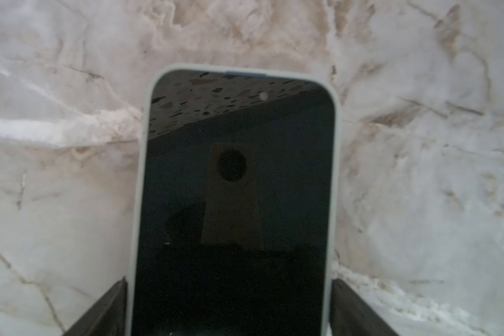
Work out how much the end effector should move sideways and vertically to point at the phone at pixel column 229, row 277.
0.0 in right; 0.3 in up

